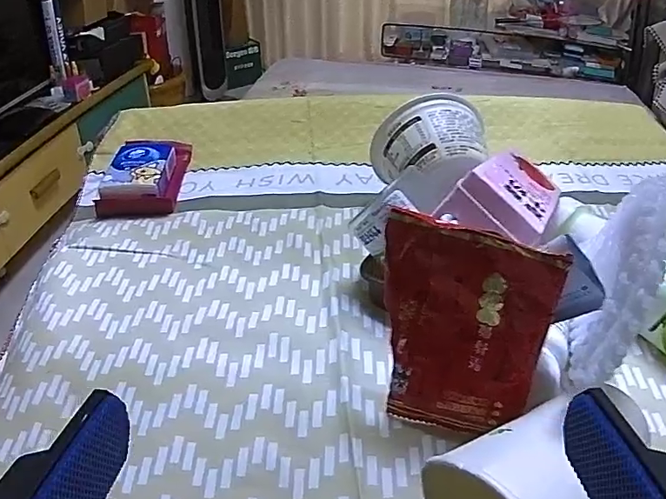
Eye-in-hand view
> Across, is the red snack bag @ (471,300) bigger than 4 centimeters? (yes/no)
Yes.
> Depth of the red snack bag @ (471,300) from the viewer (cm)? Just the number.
23
